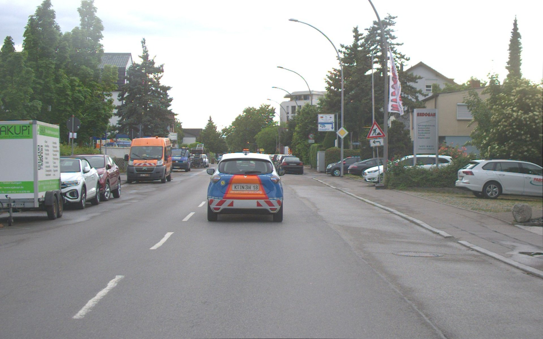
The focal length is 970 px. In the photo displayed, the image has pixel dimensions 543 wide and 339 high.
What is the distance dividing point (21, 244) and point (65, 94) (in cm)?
2935

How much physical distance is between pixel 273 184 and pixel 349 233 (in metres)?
2.47

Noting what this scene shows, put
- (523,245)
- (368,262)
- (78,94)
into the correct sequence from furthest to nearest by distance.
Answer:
(78,94)
(523,245)
(368,262)

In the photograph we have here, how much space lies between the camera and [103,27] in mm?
56679

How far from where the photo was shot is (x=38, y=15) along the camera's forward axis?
4636cm

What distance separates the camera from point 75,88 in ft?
148

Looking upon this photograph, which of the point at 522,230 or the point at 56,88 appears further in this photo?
the point at 56,88

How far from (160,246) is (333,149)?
63.7 metres

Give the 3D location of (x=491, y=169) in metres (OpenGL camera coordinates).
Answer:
(8.02, -0.14, -35.06)

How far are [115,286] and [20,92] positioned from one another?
1176 inches

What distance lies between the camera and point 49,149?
2261cm

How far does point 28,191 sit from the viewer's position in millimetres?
22126

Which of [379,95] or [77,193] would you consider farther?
[379,95]

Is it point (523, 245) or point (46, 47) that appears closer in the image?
point (523, 245)

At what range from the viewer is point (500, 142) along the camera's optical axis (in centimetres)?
4185

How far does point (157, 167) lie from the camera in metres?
51.6

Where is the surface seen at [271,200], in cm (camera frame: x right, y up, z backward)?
(4, -75, -2083)

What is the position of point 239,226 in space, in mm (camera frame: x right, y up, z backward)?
(-634, -1257, -20330)

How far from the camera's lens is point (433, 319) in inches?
366

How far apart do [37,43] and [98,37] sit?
10320 millimetres

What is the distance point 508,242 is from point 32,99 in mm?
26271

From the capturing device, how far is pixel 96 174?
28.5 metres

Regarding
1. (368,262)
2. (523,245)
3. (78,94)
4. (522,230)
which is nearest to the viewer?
(368,262)
